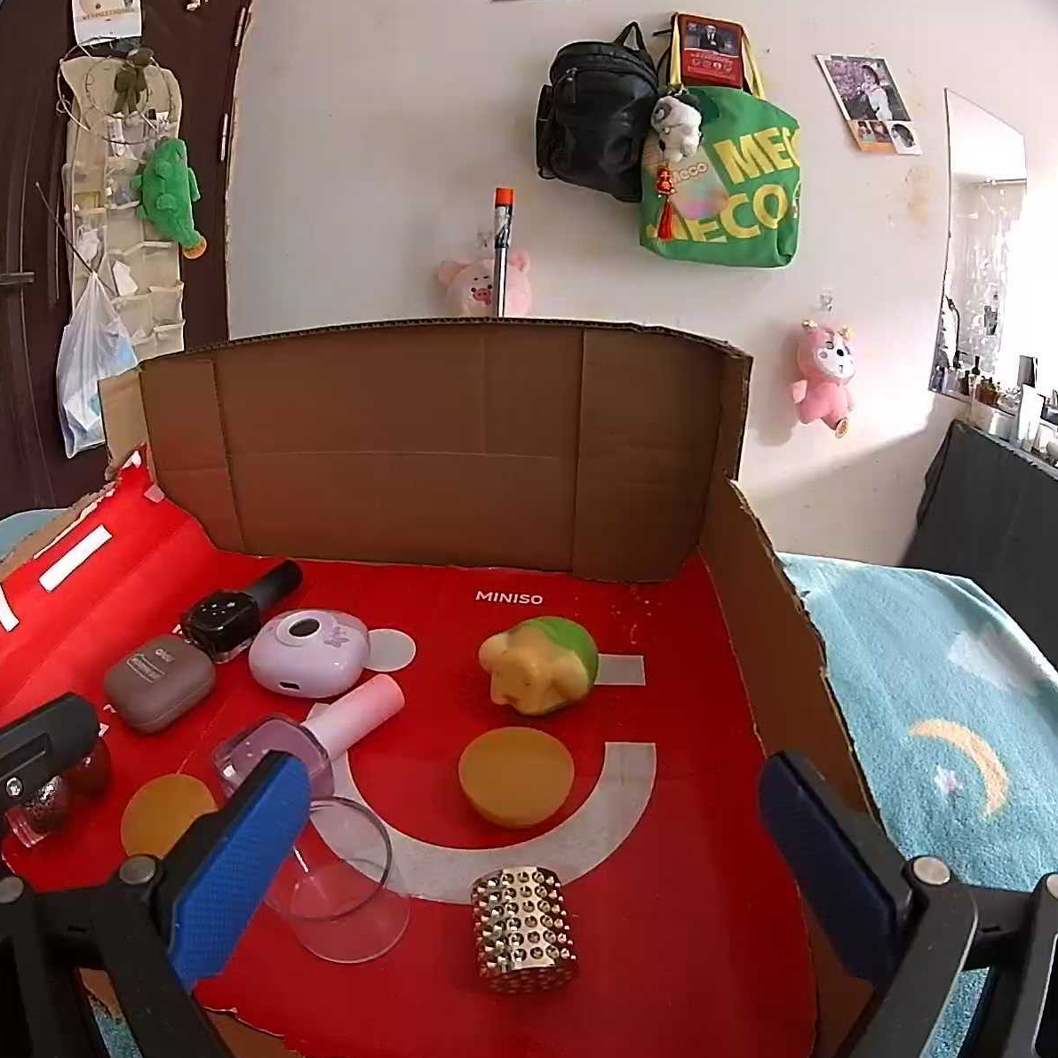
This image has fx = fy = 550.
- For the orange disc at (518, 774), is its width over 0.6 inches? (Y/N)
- Y
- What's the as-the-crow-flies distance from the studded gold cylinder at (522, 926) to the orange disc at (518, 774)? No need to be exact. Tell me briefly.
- approx 2 inches
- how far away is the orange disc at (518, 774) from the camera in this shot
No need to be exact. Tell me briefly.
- 7 inches, roughly.
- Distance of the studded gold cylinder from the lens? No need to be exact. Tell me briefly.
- Approximately 5 inches.
